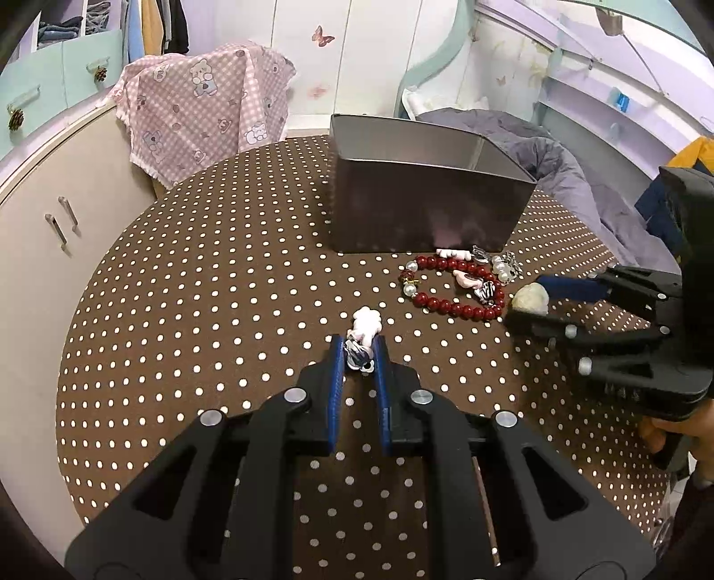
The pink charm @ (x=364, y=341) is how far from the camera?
Somewhere near 13.3cm.
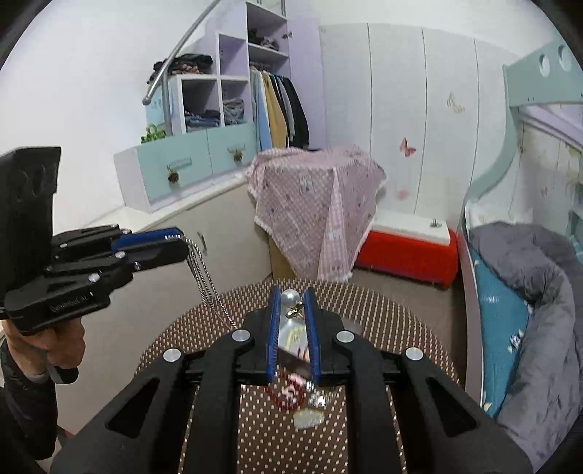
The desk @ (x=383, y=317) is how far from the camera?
Somewhere near 39.3cm.
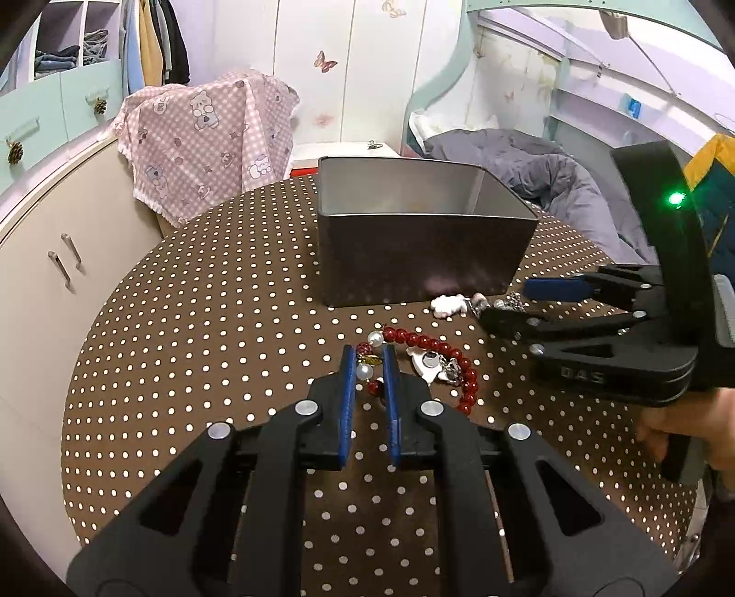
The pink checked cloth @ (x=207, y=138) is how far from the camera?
Somewhere near 69.5cm.
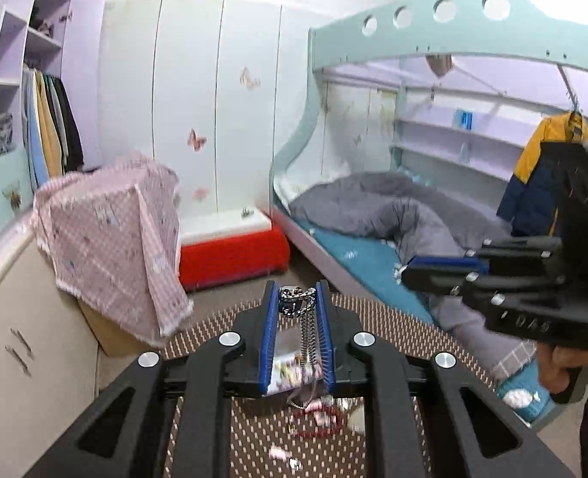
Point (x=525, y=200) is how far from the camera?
Somewhere near 101.4cm.
